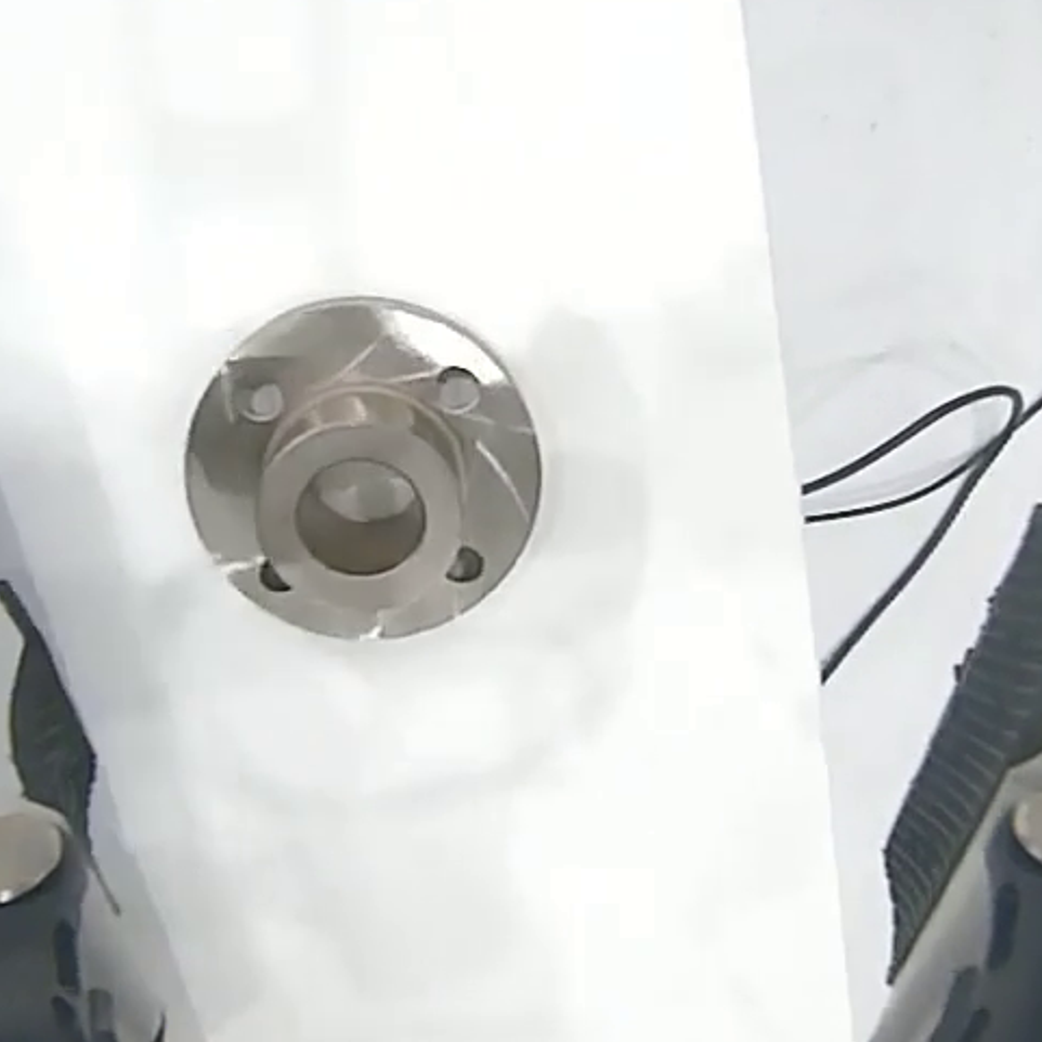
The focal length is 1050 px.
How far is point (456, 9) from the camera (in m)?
0.15
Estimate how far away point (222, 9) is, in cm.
14.3
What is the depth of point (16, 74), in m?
0.14
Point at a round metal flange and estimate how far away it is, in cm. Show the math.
Location: (358, 475)
Edges: (187, 490), (535, 447)
Apparent span = sqrt((535 - 187)**2 + (490 - 447)**2) = 351 px
Actual span ~ 5.4 cm
Depth = focal length * actual span / apparent span = 1050 * 5.4 / 351 = 16.2 cm
